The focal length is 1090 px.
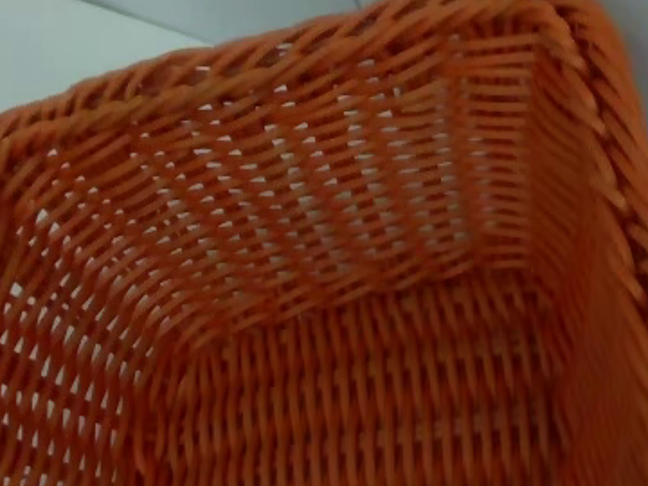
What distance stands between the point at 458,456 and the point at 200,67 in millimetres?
132

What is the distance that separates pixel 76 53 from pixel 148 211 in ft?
0.665

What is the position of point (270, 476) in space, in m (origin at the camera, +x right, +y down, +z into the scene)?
(-0.016, 0.072, 0.336)

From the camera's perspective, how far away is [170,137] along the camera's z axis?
0.317 meters

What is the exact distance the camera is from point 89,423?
0.346m

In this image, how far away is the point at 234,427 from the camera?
352mm

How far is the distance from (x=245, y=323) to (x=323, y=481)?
0.223 ft

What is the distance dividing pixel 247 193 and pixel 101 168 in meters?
0.042

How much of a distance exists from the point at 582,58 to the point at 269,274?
137 millimetres

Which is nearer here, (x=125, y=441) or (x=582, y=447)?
(x=582, y=447)

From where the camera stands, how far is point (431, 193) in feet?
1.061

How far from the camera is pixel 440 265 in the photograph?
0.343 metres

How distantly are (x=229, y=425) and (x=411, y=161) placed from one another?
10.6 centimetres

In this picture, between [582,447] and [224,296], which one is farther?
[224,296]

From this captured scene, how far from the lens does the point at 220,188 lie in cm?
33.0

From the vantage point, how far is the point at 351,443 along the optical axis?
12.97 inches

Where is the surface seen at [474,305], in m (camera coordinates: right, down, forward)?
(0.047, 0.019, 0.340)

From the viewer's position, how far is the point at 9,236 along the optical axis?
32.8 cm

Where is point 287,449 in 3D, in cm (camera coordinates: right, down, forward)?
(-1.2, 6.4, 33.9)

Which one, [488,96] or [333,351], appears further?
[333,351]

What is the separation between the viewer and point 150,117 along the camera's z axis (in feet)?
1.024
